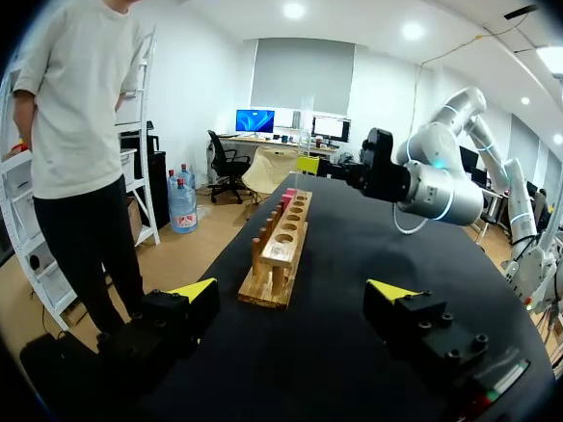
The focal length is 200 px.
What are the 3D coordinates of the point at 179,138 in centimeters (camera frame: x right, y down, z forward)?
(-123.7, -87.0, 212.4)

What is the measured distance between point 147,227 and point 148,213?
14.0 cm

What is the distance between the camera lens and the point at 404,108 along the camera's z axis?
2.374 meters

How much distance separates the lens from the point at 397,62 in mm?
2110

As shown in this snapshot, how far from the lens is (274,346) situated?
19.4 centimetres

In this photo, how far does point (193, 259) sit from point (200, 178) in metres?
1.664

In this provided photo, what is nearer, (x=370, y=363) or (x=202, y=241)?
(x=370, y=363)

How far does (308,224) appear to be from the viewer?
48.6cm

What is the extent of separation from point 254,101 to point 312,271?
10.674 ft

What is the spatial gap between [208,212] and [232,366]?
2.124 metres

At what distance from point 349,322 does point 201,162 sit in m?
2.859

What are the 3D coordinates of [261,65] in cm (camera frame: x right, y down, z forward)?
(-34.8, -235.3, 265.5)

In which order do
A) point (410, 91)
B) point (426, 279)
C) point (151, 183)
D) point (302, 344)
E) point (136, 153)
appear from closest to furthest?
point (302, 344)
point (426, 279)
point (136, 153)
point (151, 183)
point (410, 91)

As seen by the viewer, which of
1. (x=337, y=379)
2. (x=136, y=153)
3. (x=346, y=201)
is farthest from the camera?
(x=136, y=153)

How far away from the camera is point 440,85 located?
199.7cm

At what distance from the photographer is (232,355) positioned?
17.6 cm

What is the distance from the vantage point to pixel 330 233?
44.8 cm

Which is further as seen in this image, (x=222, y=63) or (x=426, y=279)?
(x=222, y=63)

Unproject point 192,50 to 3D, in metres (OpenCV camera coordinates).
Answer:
(-1.105, -1.918, 1.696)

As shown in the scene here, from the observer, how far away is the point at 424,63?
1.887 metres

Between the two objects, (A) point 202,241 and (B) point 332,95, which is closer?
(A) point 202,241

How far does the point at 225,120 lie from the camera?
2857 mm

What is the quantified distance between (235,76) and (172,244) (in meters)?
2.695
